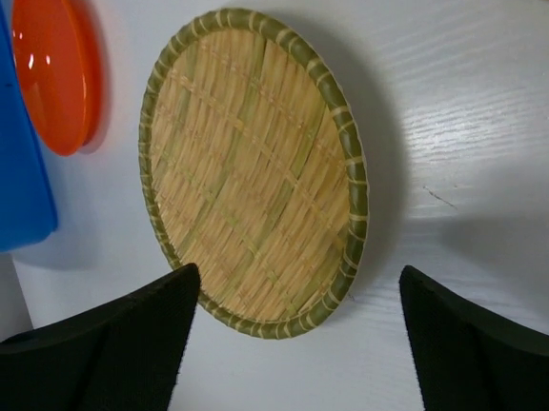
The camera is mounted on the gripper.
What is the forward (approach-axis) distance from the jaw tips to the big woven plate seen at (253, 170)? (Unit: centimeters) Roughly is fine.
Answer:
8 centimeters
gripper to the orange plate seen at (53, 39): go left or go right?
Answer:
left
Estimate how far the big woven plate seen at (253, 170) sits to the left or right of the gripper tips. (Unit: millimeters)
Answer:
29 millimeters left
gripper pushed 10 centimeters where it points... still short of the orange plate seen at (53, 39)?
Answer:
yes
